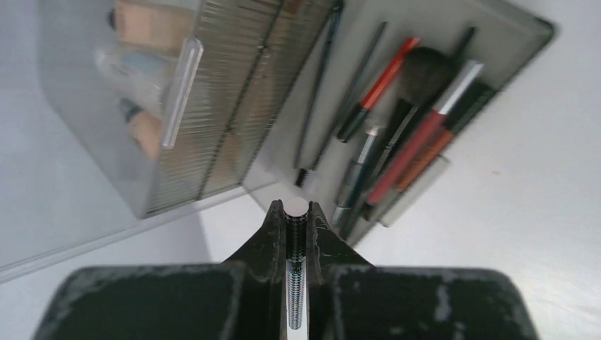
From the viewpoint of this photo, pixel 191,122 is 194 mm away.
From the viewpoint of this photo, pixel 227,88 is 195 mm away.
From the viewpoint of this photo, pixel 255,113 is 238 mm away.
From the viewpoint of this photo, pixel 181,70 is 156 mm away.
From the viewpoint of this photo, pixel 431,197 is 253 mm away.
From the viewpoint of this photo, pixel 245,24 is 169 mm away.
The 3D distance between pixel 191,122 and pixel 181,70 comes to 44 mm.
